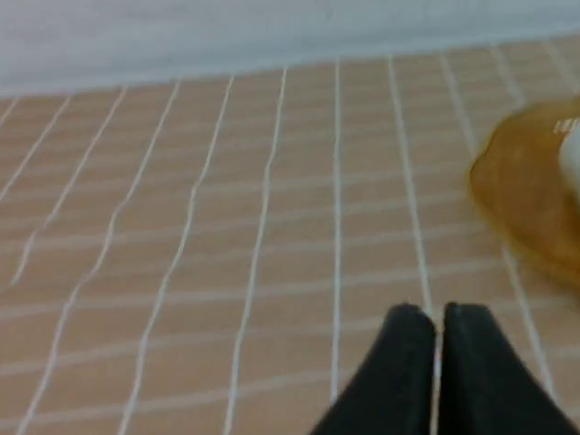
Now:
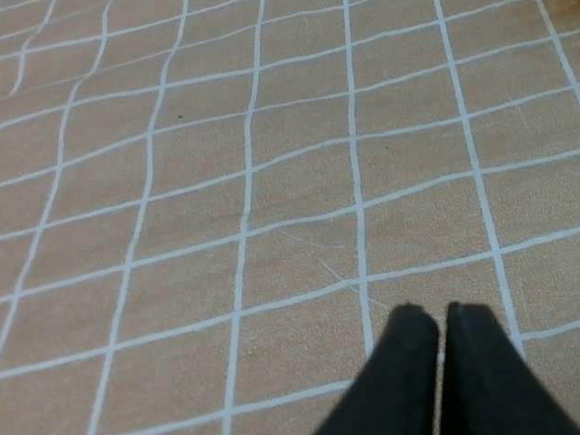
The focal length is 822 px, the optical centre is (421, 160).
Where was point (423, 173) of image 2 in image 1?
hidden
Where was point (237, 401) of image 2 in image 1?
out of view
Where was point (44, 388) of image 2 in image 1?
out of view
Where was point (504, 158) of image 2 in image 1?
hidden
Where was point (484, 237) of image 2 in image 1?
out of view
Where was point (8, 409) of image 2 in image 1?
out of view
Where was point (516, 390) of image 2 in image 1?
on the gripper
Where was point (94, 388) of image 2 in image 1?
out of view
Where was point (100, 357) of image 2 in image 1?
out of view
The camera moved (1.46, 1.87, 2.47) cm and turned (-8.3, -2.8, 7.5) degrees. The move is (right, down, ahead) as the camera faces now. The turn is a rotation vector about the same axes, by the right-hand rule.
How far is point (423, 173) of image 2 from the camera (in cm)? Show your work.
In image 1: hidden, so can't triangulate
Depth ≈ 32.2 cm
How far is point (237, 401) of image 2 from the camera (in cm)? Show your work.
In image 1: out of view, so can't triangulate
Depth ≈ 26.2 cm
